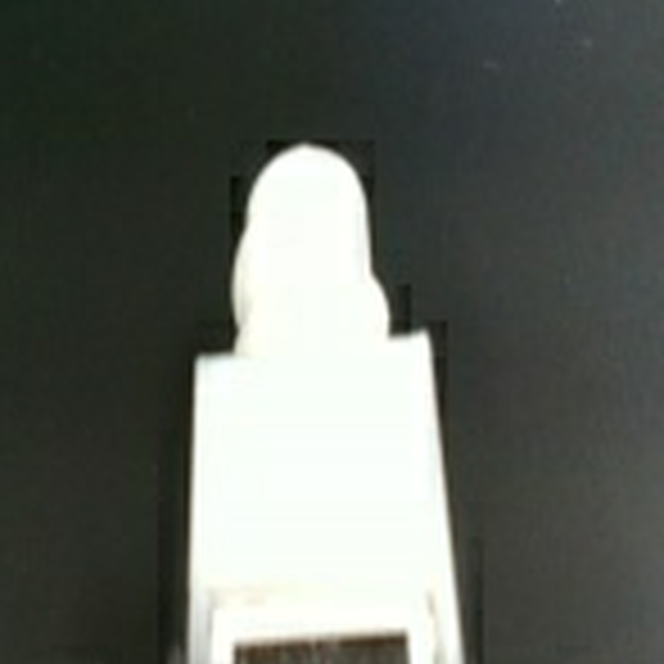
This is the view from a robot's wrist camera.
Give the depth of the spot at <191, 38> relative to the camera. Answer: 16 cm.
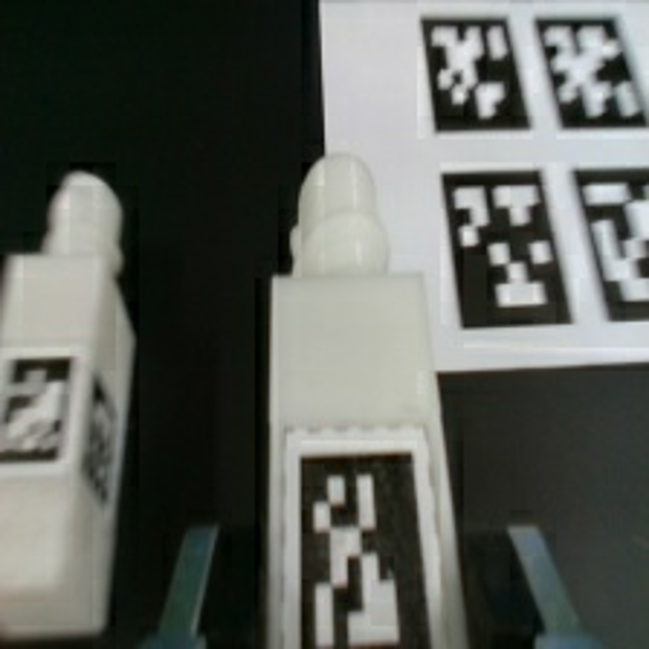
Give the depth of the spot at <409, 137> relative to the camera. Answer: 22 cm.
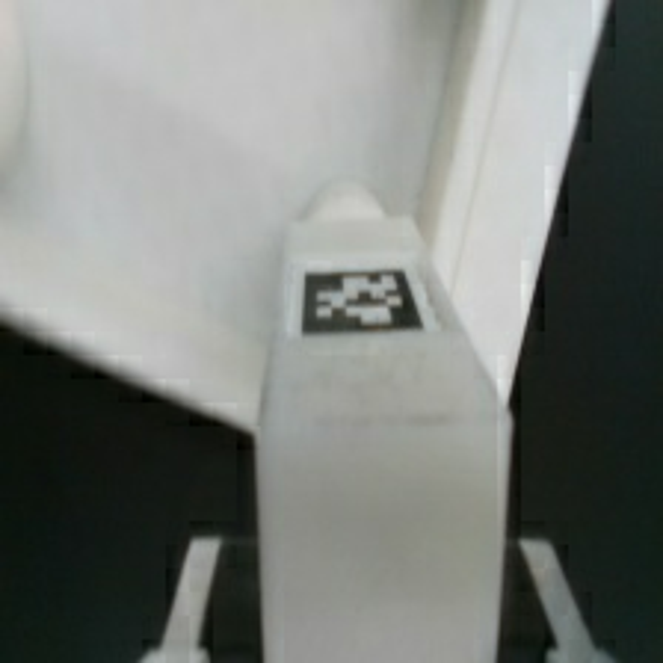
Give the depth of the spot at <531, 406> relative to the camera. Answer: 16 cm.
